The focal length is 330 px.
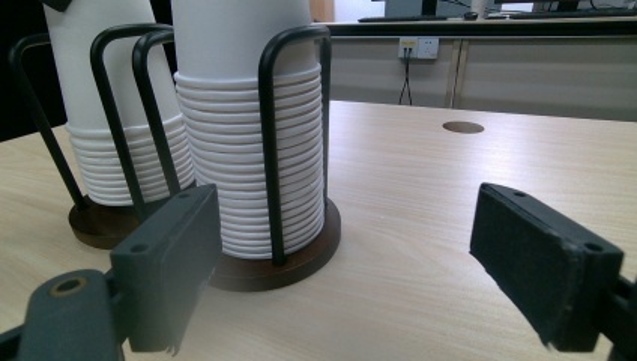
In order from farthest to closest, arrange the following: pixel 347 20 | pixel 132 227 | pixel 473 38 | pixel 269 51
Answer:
pixel 347 20, pixel 473 38, pixel 132 227, pixel 269 51

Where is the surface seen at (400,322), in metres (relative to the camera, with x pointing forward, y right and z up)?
(0.157, 0.040, -0.069)

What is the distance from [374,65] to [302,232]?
1625mm

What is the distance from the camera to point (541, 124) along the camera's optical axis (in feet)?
1.368

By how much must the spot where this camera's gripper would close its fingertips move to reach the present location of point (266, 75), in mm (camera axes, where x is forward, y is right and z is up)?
(22, -30, 49)

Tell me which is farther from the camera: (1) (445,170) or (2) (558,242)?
(1) (445,170)

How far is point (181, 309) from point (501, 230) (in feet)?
0.245

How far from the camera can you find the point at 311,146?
17.3 centimetres

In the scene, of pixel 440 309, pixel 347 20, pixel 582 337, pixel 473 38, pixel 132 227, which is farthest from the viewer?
pixel 347 20

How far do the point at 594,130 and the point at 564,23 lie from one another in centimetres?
114.8

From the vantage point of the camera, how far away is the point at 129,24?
7.08 inches

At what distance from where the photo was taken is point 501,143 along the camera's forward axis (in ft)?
1.177

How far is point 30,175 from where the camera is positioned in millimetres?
330

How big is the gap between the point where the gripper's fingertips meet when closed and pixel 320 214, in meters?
0.092

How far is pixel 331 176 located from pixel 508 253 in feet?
0.750

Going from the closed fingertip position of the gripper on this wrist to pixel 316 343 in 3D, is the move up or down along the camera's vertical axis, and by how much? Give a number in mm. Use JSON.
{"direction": "down", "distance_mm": 68}

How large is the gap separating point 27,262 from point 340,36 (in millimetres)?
1642

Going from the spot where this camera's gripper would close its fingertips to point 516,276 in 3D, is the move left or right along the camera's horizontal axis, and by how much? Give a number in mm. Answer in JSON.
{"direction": "right", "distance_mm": 36}

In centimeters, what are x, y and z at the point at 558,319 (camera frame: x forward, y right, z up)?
(6.0, 4.5, -2.6)

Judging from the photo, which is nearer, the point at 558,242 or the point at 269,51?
the point at 558,242

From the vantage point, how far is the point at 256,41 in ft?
0.452

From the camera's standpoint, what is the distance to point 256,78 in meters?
0.142

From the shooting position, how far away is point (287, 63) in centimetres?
14.7

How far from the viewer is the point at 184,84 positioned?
15.0cm

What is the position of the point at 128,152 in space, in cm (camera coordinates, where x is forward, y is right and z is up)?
(19.5, -11.4, 1.6)

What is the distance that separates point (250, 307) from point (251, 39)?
129 millimetres

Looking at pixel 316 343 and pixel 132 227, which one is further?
pixel 132 227
